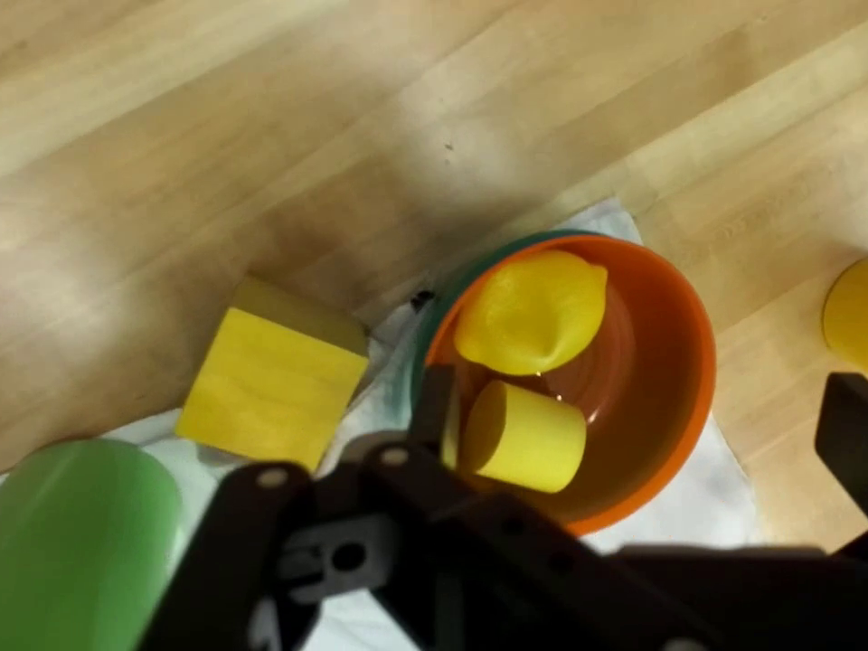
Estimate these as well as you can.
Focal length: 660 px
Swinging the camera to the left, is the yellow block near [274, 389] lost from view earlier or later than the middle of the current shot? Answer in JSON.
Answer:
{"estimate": "later"}
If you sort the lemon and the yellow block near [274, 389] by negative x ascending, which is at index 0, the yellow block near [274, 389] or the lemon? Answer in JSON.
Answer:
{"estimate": "the lemon"}
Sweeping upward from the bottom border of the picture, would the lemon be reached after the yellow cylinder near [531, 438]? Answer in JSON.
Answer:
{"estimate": "yes"}
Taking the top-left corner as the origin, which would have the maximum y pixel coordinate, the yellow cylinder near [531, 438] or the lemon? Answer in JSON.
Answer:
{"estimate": "the yellow cylinder"}
